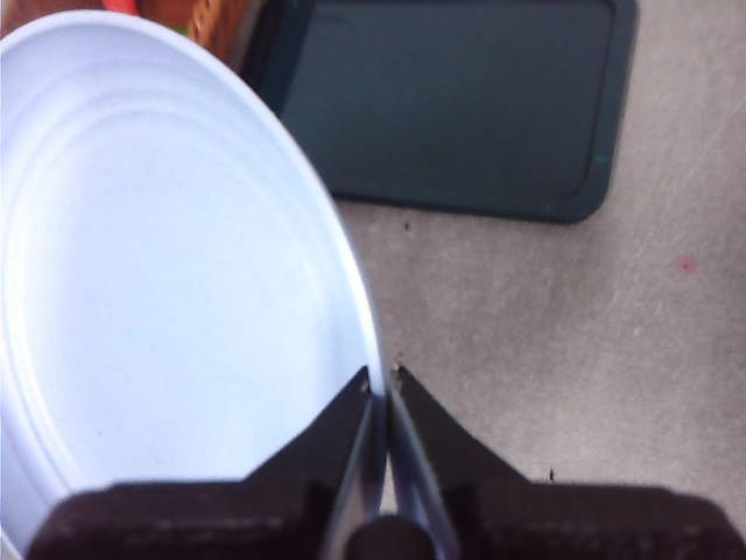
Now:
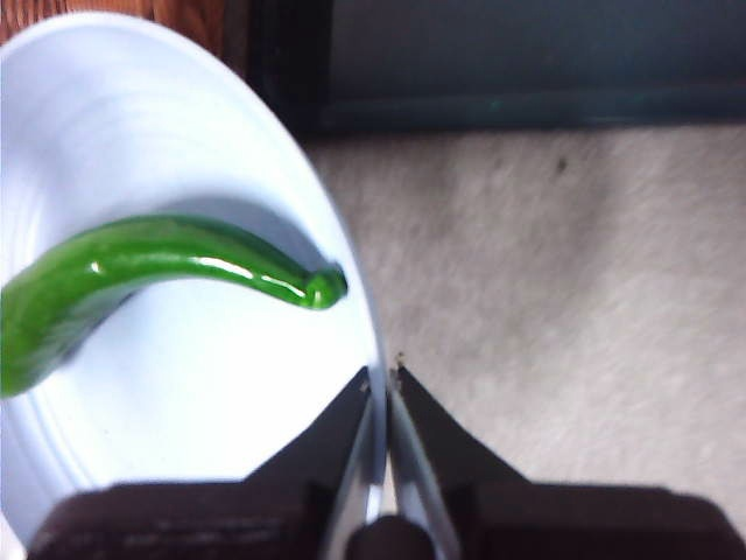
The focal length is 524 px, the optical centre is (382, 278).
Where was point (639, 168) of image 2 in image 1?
[445, 230]
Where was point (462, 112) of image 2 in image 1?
[357, 187]
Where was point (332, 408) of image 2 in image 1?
on the gripper
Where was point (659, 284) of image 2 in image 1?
[449, 291]
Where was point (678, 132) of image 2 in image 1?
[465, 215]
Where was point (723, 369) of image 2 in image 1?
[475, 338]
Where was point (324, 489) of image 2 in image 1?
on the gripper
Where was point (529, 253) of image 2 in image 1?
[384, 270]
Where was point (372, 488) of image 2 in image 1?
moved
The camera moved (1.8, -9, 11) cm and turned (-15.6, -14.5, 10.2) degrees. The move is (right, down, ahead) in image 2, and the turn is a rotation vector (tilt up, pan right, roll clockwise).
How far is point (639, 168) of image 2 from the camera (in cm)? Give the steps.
In image 1: (445, 230)
Lens distortion: small
Without the rotation = (445, 230) rotated by (15.6, 14.5, -10.2) degrees = (572, 45)
Disparity in y = 45 − 168 = -123 px
Pixels from centre = 45 − 278 = -233 px
Depth = (focal length × move down − pixels from centre × move ahead) / disparity = (524 × (-9) − (-233) × 11) / (-123) = (-4716 − (-2563)) / (-123) = -2153 / (-123) = 17.5 cm
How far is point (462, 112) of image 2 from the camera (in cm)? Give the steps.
In image 1: (357, 187)
Lens distortion: small
Without the rotation = (357, 187) rotated by (15.6, 14.5, -10.2) degrees = (464, 20)
Disparity in y = 20 − 112 = -92 px
Pixels from centre = 20 − 278 = -258 px
Depth = (focal length × move down − pixels from centre × move ahead) / disparity = (524 × (-9) − (-258) × 11) / (-92) = (-4716 − (-2838)) / (-92) = -1878 / (-92) = 20.4 cm
